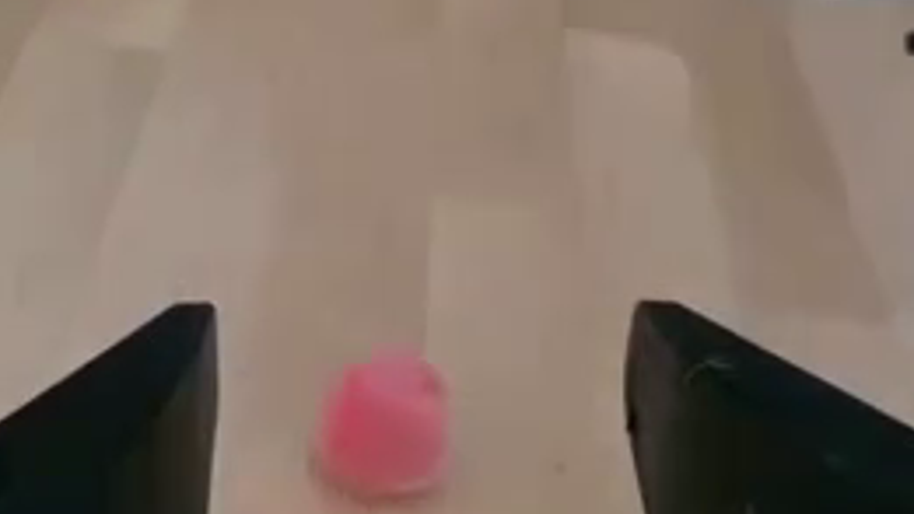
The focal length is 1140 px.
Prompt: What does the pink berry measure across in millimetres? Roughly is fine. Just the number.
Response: 30

